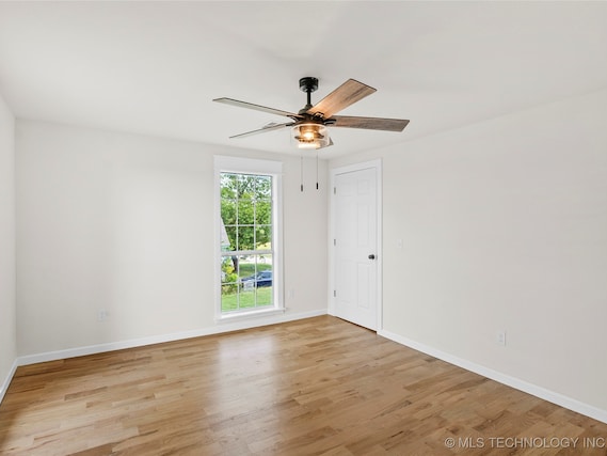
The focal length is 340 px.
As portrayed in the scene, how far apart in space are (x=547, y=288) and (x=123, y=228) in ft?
13.2

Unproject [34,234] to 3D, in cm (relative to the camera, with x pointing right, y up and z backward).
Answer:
(-258, -6, -324)

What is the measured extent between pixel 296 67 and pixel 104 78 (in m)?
1.31

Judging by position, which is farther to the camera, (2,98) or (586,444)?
(2,98)

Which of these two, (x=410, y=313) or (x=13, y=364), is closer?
(x=13, y=364)

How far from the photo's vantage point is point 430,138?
367 cm

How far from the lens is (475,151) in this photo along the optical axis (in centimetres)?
325

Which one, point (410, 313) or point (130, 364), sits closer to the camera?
point (130, 364)

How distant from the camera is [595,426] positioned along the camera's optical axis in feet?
7.80

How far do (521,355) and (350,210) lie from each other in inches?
101

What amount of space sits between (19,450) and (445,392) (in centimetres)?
298

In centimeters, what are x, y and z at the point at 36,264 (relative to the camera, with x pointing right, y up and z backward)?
(-257, -35, -325)

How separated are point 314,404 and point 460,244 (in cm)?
205

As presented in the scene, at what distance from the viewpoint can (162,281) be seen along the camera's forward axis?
3876 mm

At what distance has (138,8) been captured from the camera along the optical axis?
1.55 m

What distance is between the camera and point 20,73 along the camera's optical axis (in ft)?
7.21

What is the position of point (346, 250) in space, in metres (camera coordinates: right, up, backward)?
(0.61, -0.32, -4.86)

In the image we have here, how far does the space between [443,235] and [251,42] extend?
2667 mm

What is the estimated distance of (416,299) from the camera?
151 inches

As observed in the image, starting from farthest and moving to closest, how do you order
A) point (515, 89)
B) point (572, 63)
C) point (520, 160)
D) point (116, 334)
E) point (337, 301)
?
point (337, 301)
point (116, 334)
point (520, 160)
point (515, 89)
point (572, 63)

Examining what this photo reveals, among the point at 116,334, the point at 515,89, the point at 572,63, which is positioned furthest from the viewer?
the point at 116,334

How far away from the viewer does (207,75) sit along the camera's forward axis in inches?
88.4

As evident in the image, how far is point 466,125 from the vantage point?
3308 mm
